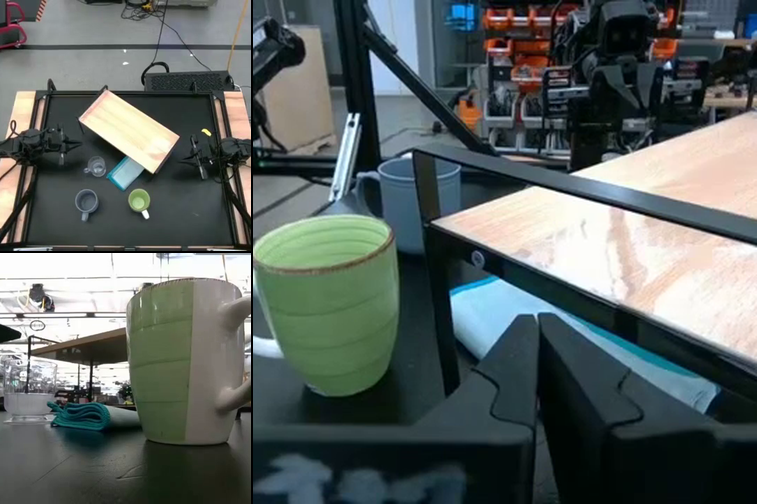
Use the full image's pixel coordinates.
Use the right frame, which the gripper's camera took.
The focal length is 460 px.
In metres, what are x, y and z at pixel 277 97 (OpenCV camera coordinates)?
(-1.705, -1.158, 3.312)

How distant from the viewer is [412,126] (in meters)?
4.622

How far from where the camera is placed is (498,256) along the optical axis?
0.572 feet

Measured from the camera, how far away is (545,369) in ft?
0.281

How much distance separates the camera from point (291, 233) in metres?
0.299

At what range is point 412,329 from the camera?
373 millimetres

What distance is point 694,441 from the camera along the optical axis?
3.6 cm

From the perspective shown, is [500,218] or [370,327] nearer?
[500,218]

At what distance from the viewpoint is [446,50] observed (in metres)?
4.797

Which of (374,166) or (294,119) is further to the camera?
(294,119)

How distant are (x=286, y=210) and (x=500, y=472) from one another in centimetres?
324.9

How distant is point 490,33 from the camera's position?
2.193 meters

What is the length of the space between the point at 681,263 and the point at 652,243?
0.020 m

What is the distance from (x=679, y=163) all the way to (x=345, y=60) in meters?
0.563

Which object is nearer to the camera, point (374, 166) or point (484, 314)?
point (484, 314)

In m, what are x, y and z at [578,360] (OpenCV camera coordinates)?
(0.012, 0.018, 0.078)

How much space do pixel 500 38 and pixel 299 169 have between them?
1.708 meters
